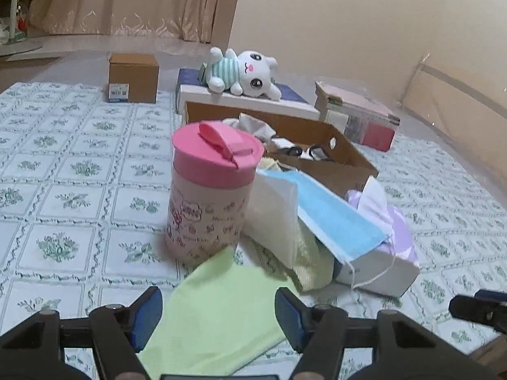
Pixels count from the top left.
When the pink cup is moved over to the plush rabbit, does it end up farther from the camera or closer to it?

farther

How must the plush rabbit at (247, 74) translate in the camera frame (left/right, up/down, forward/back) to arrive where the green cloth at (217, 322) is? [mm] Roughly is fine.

left 65 mm, then down 438 mm, then back 369 mm

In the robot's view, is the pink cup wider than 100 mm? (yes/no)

no

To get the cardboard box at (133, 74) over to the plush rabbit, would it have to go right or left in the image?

right

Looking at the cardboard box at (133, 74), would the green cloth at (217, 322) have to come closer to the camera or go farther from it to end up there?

farther

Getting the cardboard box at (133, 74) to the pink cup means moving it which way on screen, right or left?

right

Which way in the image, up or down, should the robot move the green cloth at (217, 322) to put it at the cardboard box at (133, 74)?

up

